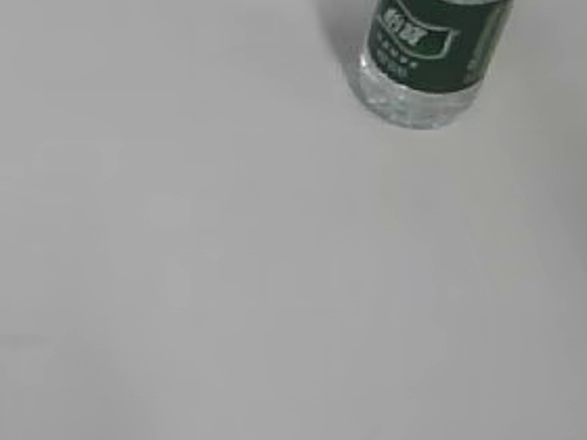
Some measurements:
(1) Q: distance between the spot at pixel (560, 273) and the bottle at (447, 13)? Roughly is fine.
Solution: 12 centimeters
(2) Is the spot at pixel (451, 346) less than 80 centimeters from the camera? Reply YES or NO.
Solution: YES
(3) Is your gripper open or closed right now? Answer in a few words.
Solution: Can't tell; gripper not in view.
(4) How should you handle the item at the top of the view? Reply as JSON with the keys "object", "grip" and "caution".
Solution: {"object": "clear plastic bottle with a green label", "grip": "close gently around the sides of the body", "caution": "avoid squeezing hard, as thin plastic can dent, and keep it from tipping over"}
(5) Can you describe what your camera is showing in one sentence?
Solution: A clear plastic bottle with a green label, only its lower part in view, is at the top of the picture on a plain, light grey surface.
